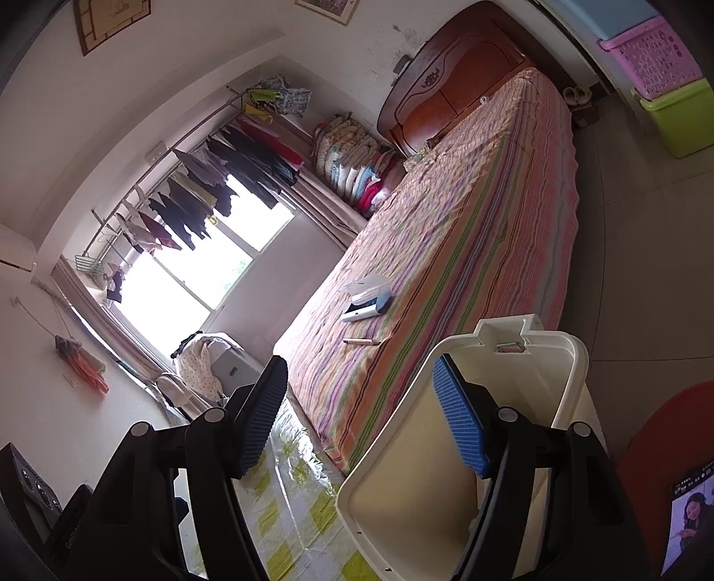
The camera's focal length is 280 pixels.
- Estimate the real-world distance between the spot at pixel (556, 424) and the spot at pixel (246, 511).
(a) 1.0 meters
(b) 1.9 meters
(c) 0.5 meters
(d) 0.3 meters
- c
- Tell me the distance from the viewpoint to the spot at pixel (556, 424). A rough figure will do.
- 0.1 meters
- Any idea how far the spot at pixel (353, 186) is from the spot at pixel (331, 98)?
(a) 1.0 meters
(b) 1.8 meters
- a
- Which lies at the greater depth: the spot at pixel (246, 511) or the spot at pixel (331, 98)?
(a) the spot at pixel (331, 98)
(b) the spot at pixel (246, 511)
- a
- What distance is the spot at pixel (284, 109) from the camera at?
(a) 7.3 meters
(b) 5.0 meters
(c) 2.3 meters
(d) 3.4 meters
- c
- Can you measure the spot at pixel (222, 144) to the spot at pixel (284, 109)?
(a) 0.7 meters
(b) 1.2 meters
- a
